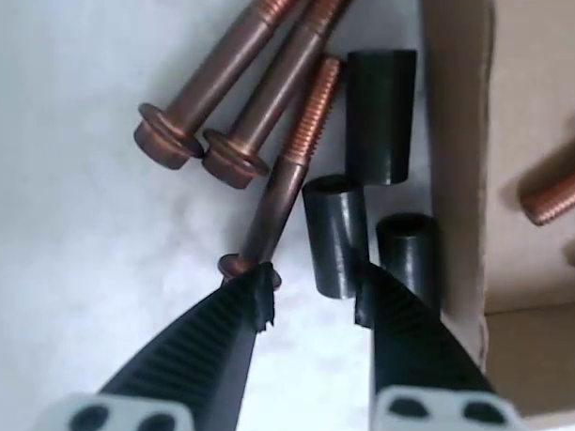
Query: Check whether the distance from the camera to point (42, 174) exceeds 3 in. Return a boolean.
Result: true
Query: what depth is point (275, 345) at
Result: It's about 6.6 in away.
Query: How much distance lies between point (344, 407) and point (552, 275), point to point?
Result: It comes to 3.9 in.
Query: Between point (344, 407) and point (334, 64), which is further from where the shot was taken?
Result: Point (344, 407) is farther.
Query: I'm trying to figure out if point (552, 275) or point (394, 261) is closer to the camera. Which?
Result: Point (394, 261) is closer.
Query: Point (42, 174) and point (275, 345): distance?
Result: Straight line: 4.0 in.
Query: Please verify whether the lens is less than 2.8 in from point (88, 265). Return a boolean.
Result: false
